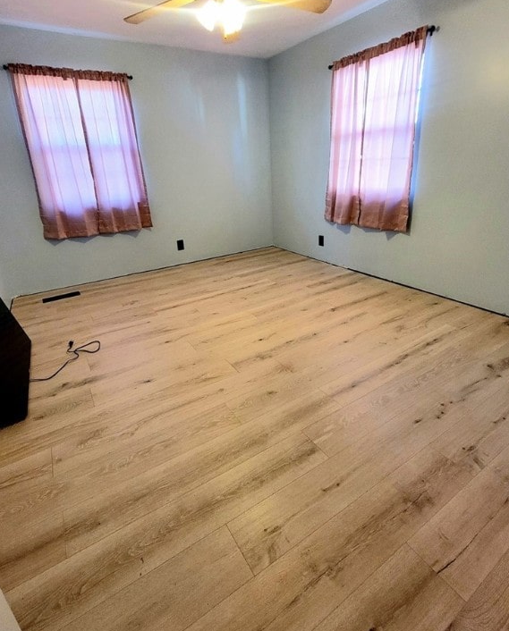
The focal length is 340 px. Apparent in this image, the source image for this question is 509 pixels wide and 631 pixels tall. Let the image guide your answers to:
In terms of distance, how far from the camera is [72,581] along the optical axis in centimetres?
114

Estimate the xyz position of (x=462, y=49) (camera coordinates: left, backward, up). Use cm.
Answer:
(-157, -247, 200)

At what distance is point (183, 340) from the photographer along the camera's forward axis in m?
2.65

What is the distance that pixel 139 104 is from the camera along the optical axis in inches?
147

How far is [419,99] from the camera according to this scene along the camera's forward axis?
9.17 feet

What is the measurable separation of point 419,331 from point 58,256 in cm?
372

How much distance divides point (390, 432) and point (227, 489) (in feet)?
2.71

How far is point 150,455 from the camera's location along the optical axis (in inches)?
63.7

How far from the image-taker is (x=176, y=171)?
4.16m

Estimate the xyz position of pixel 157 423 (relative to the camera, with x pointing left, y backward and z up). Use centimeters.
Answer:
(51, -182, -57)

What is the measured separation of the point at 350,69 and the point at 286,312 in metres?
2.49

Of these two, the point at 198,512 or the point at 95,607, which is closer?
the point at 95,607

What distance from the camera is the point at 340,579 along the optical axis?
110 centimetres

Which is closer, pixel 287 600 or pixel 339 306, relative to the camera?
pixel 287 600

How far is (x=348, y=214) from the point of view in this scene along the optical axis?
3724mm

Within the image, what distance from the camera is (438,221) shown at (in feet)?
9.69

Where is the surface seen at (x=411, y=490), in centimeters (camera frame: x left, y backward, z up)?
(-64, -138, -71)

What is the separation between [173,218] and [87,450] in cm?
326

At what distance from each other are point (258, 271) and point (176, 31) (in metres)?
2.56

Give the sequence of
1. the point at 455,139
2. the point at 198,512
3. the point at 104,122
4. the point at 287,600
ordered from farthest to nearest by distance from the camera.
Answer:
1. the point at 104,122
2. the point at 455,139
3. the point at 198,512
4. the point at 287,600

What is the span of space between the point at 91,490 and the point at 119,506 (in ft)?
0.55

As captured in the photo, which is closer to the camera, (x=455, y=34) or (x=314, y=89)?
(x=455, y=34)

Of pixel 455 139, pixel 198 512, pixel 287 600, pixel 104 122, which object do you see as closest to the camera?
pixel 287 600
